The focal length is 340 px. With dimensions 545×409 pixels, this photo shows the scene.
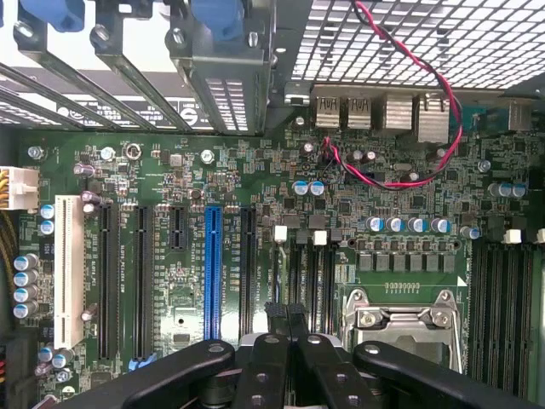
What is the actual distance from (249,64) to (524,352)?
0.241 metres

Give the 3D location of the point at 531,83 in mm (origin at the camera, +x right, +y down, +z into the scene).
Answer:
(126, -60, 160)

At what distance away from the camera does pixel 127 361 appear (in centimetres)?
20.0

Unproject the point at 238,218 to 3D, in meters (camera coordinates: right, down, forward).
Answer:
(-0.020, 0.006, 0.202)

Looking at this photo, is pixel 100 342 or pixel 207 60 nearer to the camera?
pixel 207 60

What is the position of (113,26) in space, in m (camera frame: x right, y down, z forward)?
(-0.043, -0.049, 0.089)

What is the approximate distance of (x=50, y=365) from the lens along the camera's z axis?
0.630 feet

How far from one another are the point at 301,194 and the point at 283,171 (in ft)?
0.059

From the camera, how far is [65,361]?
0.192 meters

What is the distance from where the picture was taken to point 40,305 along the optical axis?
0.196 m

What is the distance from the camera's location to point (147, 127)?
7.40 inches

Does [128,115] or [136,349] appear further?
[136,349]

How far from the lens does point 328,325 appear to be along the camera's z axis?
0.203m

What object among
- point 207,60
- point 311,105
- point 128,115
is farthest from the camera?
point 311,105

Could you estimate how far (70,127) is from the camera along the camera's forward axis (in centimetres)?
19.0

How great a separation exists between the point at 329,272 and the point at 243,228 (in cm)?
5.9

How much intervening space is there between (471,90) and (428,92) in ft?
0.071

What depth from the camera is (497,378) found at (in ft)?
0.685

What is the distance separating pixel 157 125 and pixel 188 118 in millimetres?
26

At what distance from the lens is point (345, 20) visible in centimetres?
10.8

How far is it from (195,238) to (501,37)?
6.72 inches

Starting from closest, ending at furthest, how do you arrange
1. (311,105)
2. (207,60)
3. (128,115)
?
(207,60) < (128,115) < (311,105)

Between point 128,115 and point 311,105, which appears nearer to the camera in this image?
point 128,115
